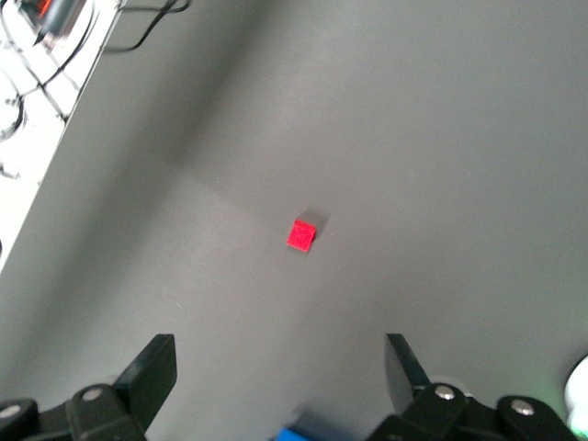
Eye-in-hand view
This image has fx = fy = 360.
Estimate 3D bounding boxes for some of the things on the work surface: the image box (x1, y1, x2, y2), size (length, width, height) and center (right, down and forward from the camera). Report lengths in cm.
red cube: [287, 219, 316, 253]; [4.1, 3.6, 3.7]; [1.2, 2.1, 57.0] cm

